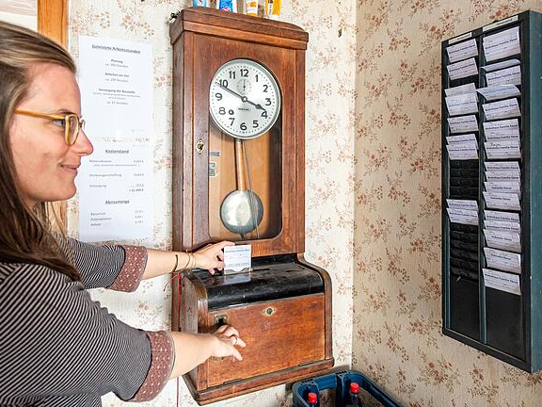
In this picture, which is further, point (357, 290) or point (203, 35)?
point (357, 290)

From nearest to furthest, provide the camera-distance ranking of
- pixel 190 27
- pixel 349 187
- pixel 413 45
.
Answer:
1. pixel 190 27
2. pixel 413 45
3. pixel 349 187

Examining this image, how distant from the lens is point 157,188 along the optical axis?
123 centimetres

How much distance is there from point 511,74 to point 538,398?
741 millimetres

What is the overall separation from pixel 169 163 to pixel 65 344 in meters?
0.77

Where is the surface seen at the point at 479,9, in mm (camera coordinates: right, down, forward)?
(539, -500, 1063)

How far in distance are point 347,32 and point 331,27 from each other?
0.07 m

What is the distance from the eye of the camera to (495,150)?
93 cm

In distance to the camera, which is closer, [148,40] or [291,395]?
[148,40]

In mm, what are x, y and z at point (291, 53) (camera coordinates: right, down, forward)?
(59, -441, 1193)

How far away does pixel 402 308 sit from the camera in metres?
1.33

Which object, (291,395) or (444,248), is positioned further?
(291,395)

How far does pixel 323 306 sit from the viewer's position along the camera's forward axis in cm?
115

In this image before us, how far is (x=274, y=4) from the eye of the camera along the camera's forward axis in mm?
1230

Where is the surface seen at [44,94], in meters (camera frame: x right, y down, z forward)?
(-0.35, -0.17, 0.62)

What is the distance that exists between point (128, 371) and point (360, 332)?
1083 millimetres

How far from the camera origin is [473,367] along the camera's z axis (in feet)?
3.62

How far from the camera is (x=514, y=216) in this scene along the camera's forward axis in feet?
2.98

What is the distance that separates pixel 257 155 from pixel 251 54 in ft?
0.94

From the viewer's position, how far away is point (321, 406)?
4.71 feet

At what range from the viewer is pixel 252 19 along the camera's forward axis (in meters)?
1.13

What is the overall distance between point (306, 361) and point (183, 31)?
0.95 m

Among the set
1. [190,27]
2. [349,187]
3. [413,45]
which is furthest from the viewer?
[349,187]
